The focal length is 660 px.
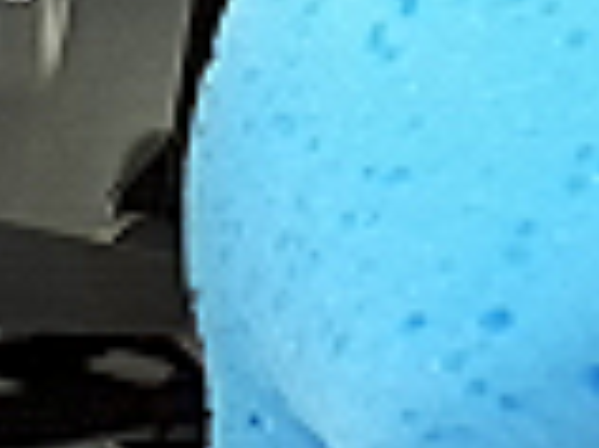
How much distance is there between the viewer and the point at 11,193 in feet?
1.812

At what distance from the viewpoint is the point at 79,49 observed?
0.525 meters

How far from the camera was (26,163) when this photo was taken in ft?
1.793

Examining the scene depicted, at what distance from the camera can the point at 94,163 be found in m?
0.511

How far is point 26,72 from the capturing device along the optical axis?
1.803 ft

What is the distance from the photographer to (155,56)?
0.488 meters

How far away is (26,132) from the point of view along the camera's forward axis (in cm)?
54.9

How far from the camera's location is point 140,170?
0.462 meters

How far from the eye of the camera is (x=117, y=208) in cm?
44.0
